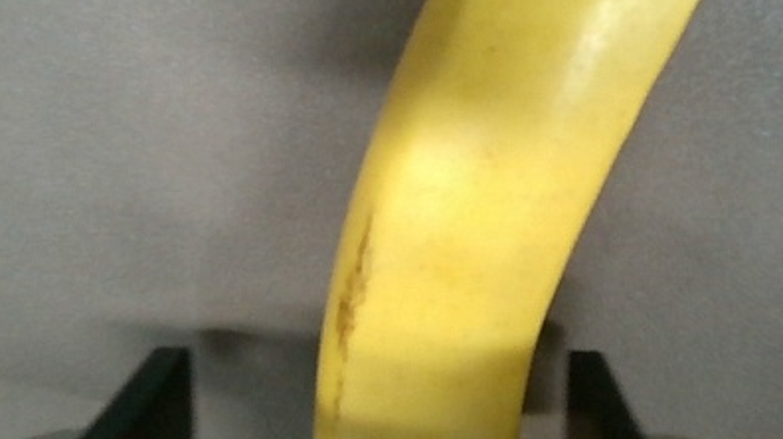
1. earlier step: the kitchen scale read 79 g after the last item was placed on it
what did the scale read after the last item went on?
79 g
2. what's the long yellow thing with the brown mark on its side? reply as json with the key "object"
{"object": "banana"}
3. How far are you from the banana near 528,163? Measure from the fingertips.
Approximately 3.2 inches.
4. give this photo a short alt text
close-up of a banana on grey
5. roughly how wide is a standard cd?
a standard cd is about 12 cm across.
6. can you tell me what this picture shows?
a yellow banana with a brown mark lies on a grey surface, with dark gripper tips at the bottom edge.
